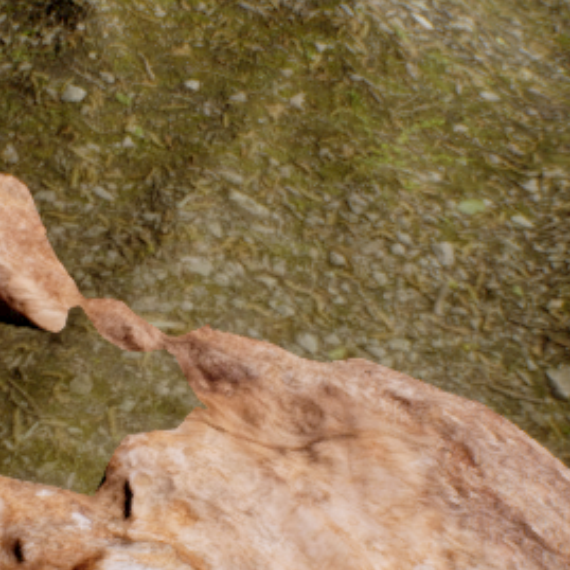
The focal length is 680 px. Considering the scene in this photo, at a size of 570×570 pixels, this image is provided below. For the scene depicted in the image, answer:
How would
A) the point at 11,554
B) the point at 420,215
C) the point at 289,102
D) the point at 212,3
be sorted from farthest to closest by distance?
the point at 212,3 → the point at 289,102 → the point at 420,215 → the point at 11,554

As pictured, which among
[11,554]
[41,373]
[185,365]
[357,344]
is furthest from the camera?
[357,344]

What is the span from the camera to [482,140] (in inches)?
1582

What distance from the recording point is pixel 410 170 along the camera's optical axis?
36.7m

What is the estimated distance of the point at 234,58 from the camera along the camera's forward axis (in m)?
40.8

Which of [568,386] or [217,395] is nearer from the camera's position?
[217,395]

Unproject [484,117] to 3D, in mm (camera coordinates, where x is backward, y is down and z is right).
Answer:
(-42291, -9099, 10706)

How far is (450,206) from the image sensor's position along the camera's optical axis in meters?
35.3

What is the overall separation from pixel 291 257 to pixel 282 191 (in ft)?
14.1

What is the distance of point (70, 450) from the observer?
21340 millimetres

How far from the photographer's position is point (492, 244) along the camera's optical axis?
34.0m

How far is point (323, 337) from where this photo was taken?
28.2 meters

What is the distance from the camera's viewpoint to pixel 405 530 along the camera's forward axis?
21212 mm

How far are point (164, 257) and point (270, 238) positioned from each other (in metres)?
5.07

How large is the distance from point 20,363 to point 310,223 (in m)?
15.1

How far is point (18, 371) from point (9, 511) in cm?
635

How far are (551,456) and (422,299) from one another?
8229 mm

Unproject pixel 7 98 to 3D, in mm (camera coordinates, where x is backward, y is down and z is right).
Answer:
(-35235, -9839, -14831)

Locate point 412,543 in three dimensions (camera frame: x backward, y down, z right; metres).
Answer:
(-20.87, 7.93, 3.74)

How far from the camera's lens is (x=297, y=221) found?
3252 centimetres

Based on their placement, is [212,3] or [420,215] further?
[212,3]

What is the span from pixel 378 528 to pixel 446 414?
19.0 feet

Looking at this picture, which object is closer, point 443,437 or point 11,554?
point 11,554
